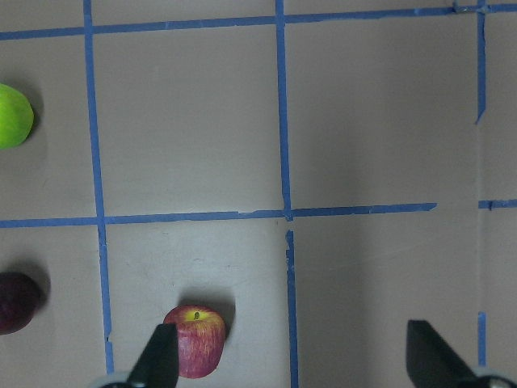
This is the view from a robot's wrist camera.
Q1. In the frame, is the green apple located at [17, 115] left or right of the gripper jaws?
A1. Left.

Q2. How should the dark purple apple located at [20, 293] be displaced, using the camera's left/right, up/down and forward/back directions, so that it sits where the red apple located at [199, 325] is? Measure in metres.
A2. Right: 0.219 m / down: 0.029 m / back: 0.026 m.

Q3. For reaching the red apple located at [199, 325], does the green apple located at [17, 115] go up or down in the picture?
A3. Down.

